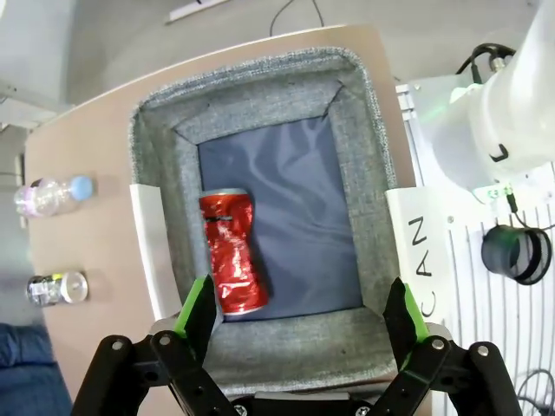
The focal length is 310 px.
In reality, the red can at [230, 251] is 43 millimetres wide.
In real life, the red can at [230, 251] is about 122 millimetres long.
The segment joining the dark can at [56, 289] and the small plastic bottle at [52, 195] has a length of 134 millimetres.
